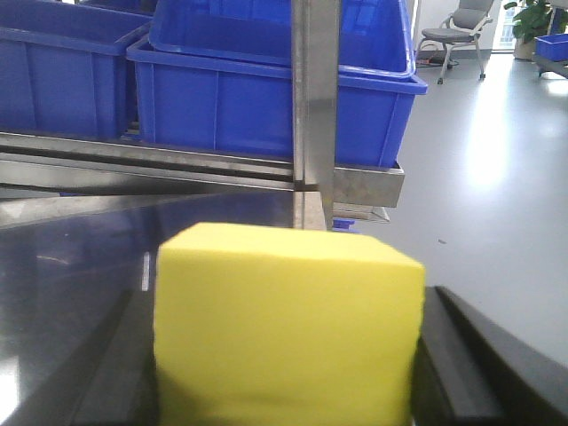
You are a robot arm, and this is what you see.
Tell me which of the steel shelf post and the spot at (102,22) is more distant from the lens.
The spot at (102,22) is deeper.
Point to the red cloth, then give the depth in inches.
There isn't a red cloth in this view.
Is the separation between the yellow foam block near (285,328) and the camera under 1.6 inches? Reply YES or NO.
NO.
